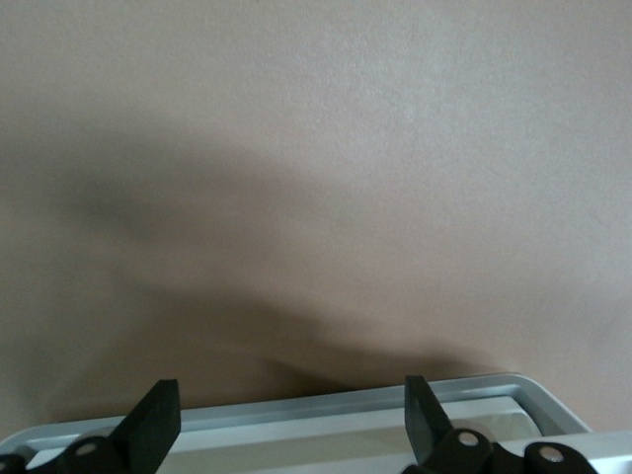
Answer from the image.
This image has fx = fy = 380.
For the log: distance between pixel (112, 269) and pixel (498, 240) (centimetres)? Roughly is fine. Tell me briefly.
Straight line: 19 centimetres.
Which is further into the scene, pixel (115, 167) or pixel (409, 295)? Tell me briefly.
Pixel (409, 295), by depth.
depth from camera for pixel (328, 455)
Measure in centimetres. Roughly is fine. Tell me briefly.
18 centimetres, roughly.
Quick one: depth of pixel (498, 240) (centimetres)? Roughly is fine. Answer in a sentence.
It's about 20 centimetres away.
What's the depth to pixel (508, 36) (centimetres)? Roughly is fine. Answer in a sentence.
That's 17 centimetres.
